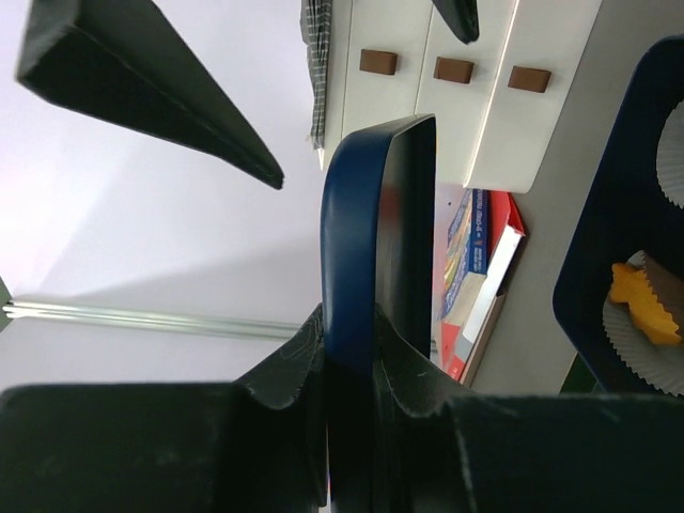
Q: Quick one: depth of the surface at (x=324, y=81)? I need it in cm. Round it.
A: about 43 centimeters
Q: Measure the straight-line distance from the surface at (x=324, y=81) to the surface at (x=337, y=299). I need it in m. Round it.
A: about 0.39 meters
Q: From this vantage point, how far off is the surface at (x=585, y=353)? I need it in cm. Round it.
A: about 27 centimeters
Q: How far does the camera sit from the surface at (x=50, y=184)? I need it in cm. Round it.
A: about 76 centimeters
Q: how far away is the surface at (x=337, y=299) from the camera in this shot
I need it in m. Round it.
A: about 0.09 meters
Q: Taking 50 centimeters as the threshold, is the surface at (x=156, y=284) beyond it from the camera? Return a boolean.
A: true
